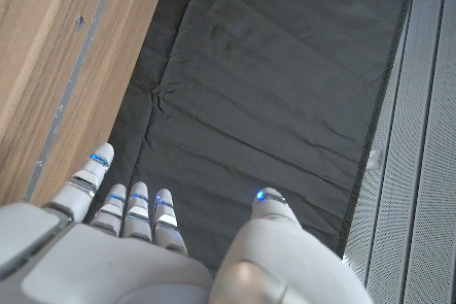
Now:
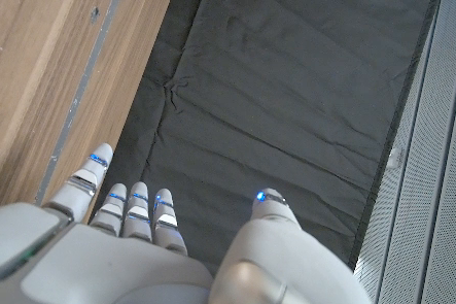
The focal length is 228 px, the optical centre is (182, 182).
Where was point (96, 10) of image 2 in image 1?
[80, 19]
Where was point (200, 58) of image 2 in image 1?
[186, 65]
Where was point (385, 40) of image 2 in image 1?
[360, 48]
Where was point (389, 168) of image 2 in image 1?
[369, 169]
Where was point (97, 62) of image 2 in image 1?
[82, 69]
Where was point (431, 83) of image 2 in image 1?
[405, 89]
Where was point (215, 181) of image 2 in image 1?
[203, 185]
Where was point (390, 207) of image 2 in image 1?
[372, 207]
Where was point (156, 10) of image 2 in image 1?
[142, 19]
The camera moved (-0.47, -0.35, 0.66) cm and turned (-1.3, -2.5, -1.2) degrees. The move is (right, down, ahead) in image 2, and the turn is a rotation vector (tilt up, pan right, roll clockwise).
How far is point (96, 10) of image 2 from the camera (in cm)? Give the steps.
In image 1: (80, 19)
Lens distortion: small, but non-square pixels can throw off triangulation
Depth ≈ 23.3 cm
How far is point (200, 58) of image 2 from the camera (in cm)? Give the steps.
In image 1: (186, 65)
Lens distortion: small, but non-square pixels can throw off triangulation
Depth ≈ 66.8 cm
